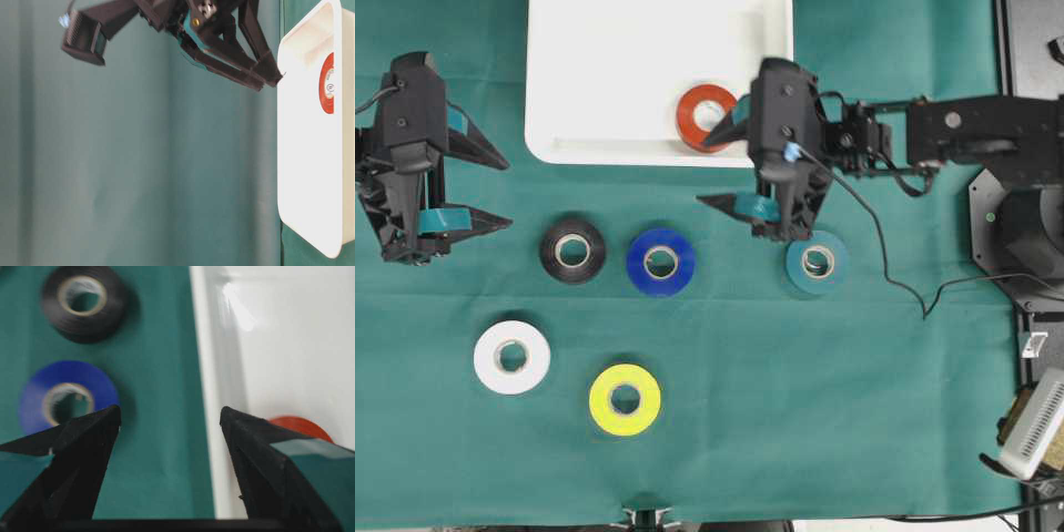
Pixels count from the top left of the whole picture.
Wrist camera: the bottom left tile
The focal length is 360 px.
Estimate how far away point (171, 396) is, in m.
0.298
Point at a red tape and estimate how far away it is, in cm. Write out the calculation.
Position in the image: (299, 426)
Edge pixels: (276, 416), (329, 434)
Span in pixels = √((329 - 276)² + (434 - 416)²) = 56 px
Physical span ≈ 4.2 cm
Depth = focal length · physical span / span in pixels = 360 · 4.2 / 56 = 27.0 cm
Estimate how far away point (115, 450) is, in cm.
28.5
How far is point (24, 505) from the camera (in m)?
0.077
